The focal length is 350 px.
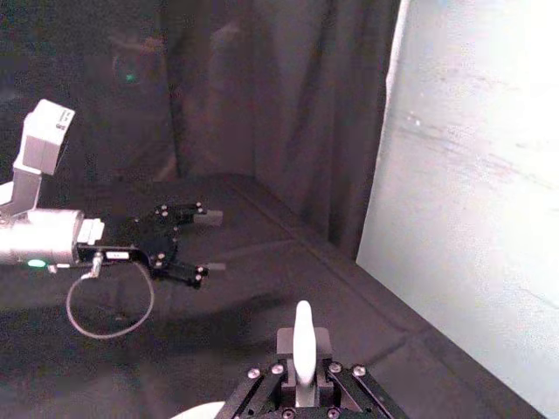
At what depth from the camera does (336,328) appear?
1.439 feet

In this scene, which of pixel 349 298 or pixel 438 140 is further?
pixel 438 140

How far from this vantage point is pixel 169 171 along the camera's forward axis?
0.831 m

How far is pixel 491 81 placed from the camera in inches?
24.61

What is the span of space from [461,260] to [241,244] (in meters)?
0.479

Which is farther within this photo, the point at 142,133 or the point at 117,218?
the point at 142,133

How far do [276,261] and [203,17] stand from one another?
0.516 m

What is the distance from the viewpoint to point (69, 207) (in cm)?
68.7

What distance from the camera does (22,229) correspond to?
0.326 metres

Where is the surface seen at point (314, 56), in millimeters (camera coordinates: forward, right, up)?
(779, 80, 350)

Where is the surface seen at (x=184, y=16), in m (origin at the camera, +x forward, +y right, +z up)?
(0.680, -0.188, 0.387)

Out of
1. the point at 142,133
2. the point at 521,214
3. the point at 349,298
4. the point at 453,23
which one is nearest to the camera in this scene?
the point at 349,298

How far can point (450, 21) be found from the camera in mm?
671

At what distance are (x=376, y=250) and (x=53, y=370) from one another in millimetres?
784

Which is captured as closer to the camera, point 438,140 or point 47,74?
point 47,74

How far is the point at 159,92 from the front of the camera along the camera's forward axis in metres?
0.733

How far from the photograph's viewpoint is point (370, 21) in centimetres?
74.6

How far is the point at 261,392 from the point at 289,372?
0.060 feet

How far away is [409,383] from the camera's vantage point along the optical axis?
37.4 cm

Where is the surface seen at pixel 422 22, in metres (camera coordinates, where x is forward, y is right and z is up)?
(0.723, 0.304, 0.399)

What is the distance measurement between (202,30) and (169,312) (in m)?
0.569

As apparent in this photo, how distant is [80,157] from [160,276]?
0.515m

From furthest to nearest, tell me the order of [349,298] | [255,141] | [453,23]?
[255,141]
[453,23]
[349,298]
